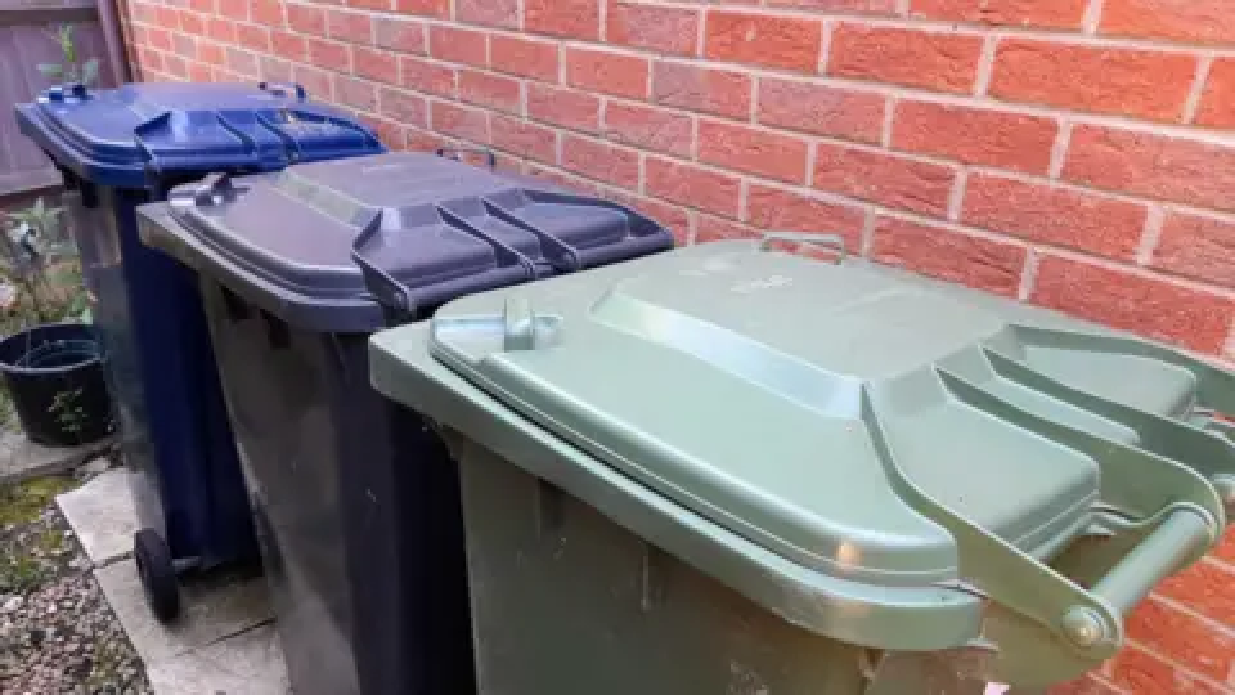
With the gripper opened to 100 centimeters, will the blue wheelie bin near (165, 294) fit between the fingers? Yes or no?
Yes

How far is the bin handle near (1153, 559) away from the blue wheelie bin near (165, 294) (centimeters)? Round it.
It comes to 163 centimeters.

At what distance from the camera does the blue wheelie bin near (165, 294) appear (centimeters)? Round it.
I'd say 212 centimeters.

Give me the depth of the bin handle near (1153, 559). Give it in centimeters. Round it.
About 103 centimeters from the camera.

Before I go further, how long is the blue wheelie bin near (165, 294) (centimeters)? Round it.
Roughly 90 centimeters.

